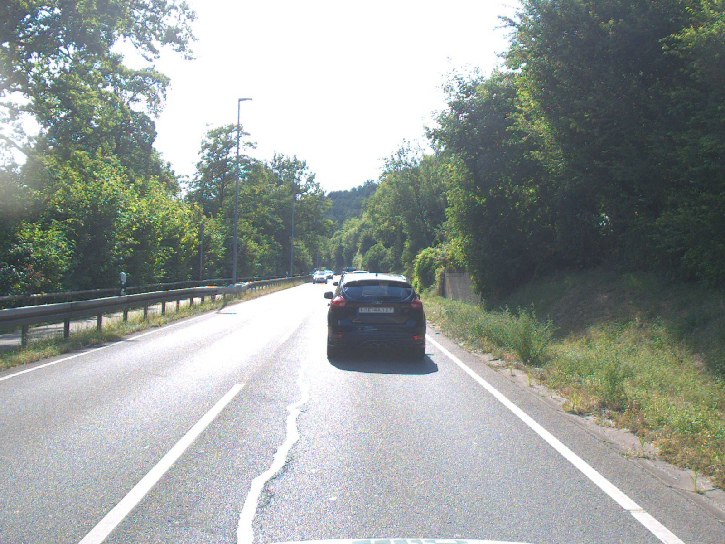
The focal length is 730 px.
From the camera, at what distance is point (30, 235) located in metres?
22.0

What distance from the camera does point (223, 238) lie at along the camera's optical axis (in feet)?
176

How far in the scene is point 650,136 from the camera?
13402mm

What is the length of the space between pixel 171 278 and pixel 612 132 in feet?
88.0

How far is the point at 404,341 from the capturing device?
12407mm

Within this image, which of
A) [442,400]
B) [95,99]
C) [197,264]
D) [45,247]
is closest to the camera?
[442,400]

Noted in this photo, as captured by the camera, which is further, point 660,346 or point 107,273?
point 107,273

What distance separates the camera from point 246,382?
32.8 feet

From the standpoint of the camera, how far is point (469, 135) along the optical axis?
79.8ft

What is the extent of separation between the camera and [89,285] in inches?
1030

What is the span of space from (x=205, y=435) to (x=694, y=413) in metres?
4.62

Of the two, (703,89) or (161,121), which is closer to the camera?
(703,89)

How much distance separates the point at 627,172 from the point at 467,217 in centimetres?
1133

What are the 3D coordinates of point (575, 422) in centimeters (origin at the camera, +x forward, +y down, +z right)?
(747, 147, 218)

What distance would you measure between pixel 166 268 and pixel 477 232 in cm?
1798

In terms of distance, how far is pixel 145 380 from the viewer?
396 inches

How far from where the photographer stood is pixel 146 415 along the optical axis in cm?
779

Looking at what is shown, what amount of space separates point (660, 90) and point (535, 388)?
21.7 feet

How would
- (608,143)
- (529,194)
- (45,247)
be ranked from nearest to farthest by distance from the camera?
(608,143), (45,247), (529,194)

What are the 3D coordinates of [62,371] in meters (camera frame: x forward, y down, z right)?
(10.96, 1.41, -4.47)

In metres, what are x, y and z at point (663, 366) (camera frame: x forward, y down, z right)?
(9.90, 1.23, 4.09)

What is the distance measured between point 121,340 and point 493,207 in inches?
525

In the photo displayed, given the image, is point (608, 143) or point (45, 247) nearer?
point (608, 143)
